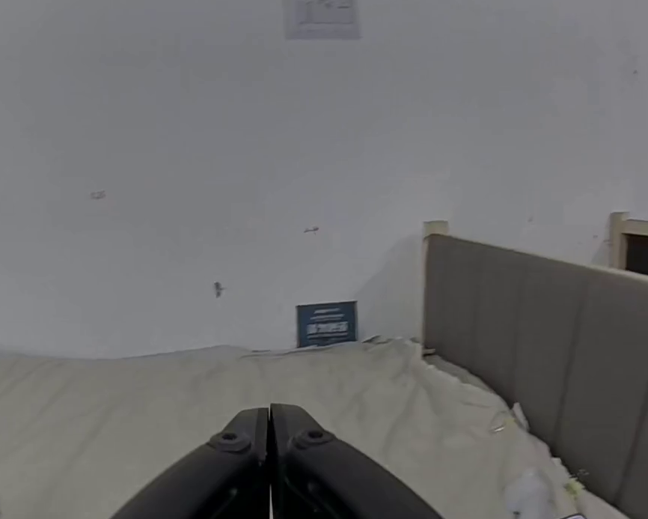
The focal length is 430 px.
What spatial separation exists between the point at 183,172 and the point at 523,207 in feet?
3.49

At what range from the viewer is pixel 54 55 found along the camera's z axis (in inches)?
38.59

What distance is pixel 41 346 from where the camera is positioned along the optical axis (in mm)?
1091

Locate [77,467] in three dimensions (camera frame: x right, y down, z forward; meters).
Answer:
(-0.389, 0.350, 0.563)

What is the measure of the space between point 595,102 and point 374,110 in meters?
0.88

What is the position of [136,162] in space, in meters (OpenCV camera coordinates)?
(-0.517, -0.265, 1.078)

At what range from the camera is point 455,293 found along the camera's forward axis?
958mm

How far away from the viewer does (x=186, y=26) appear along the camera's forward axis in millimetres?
1044

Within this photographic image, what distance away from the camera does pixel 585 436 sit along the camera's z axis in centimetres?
49.8

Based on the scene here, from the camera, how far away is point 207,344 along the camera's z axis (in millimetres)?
1183

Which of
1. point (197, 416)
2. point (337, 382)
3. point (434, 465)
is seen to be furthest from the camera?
point (337, 382)

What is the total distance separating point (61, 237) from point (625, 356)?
1303 mm

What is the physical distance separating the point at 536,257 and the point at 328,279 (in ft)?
2.14

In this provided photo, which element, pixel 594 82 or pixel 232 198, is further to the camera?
pixel 594 82

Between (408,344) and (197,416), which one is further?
(408,344)

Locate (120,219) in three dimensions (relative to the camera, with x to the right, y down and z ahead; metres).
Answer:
(-0.566, -0.106, 1.092)

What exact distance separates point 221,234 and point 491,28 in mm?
1084

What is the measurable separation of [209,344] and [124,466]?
0.60 m

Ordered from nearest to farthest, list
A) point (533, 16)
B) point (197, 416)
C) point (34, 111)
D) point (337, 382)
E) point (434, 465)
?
point (434, 465) → point (197, 416) → point (337, 382) → point (34, 111) → point (533, 16)

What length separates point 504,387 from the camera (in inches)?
28.69

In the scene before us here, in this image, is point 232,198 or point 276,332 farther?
point 276,332

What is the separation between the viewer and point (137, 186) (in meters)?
1.09

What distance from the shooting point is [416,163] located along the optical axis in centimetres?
121.7
